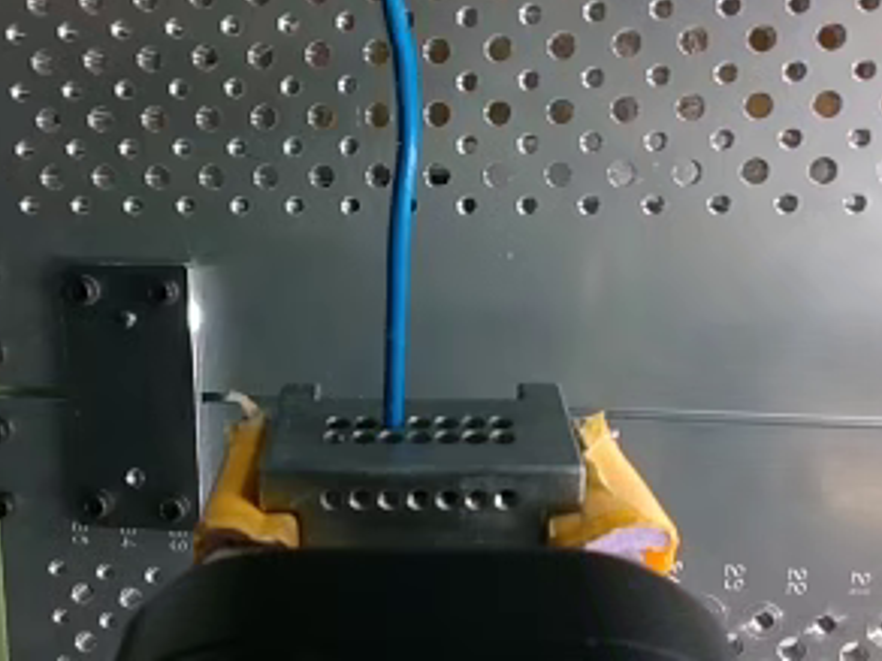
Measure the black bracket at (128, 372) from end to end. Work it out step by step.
True span ≈ 9.7 cm
Opposite edges: (125, 266), (133, 526)
Apparent span = √((133 - 125)² + (526 - 266)²) = 260 px
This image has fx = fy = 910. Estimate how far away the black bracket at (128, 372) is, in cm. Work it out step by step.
Distance from the camera = focal length · true span / apparent span = 910 · 9.7 / 260 = 34.0 cm
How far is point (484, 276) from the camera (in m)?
0.306
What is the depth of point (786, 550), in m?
0.304
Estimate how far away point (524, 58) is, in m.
0.292
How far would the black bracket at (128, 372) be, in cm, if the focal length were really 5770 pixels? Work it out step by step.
Distance from the camera = focal length · true span / apparent span = 5770 · 9.7 / 260 = 215.3 cm
